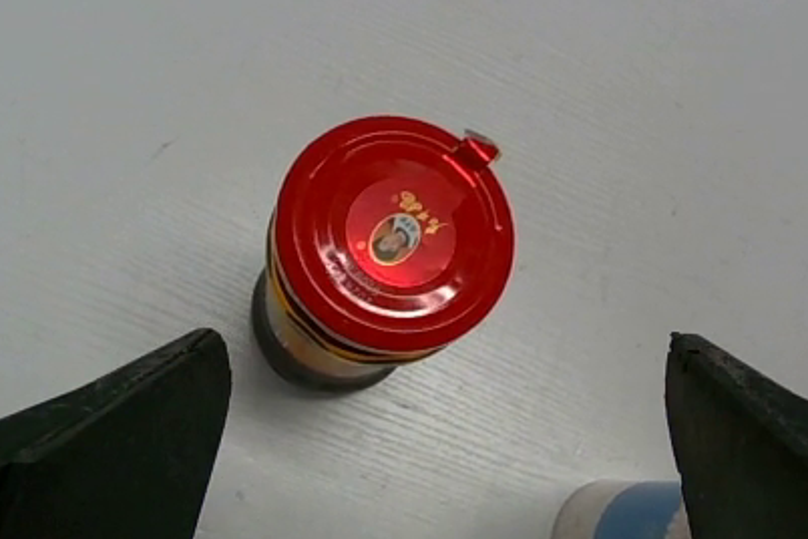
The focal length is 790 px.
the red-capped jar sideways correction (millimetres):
16 left
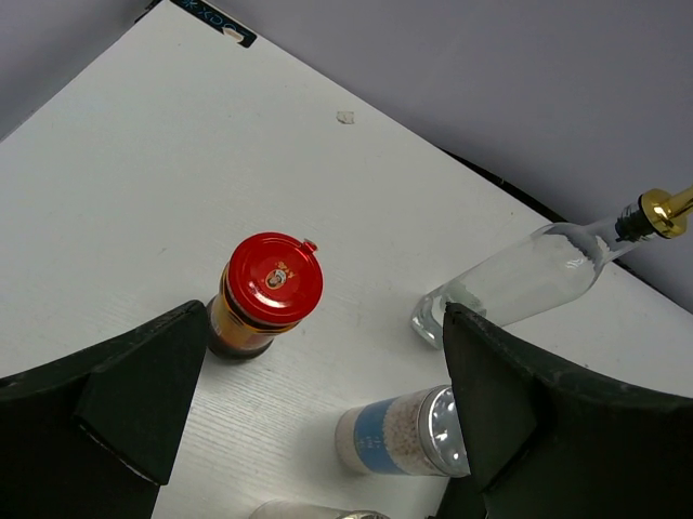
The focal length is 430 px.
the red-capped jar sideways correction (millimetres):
39 left
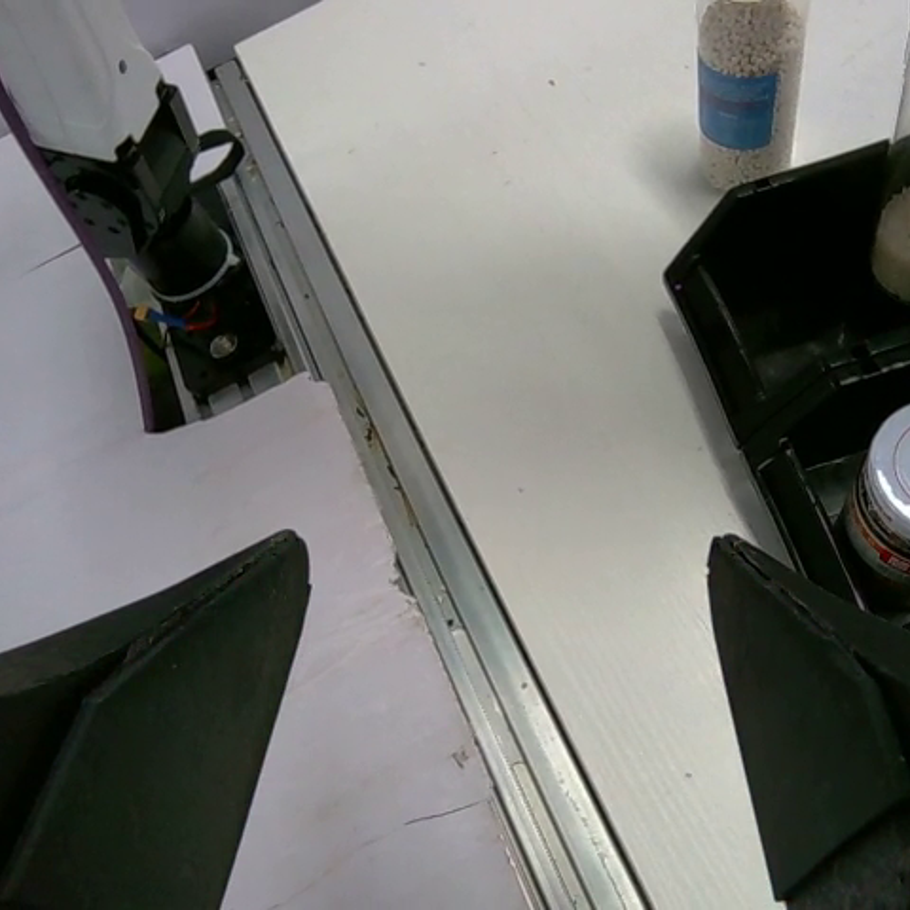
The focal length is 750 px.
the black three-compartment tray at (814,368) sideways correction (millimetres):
130 right
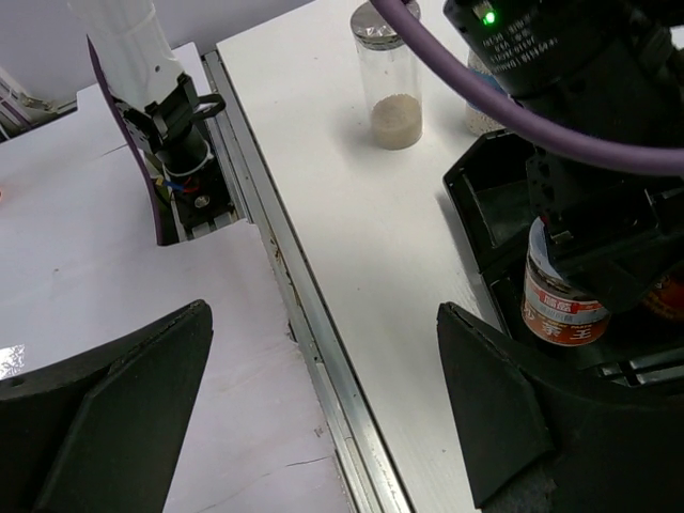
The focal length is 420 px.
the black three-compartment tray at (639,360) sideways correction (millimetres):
207 right
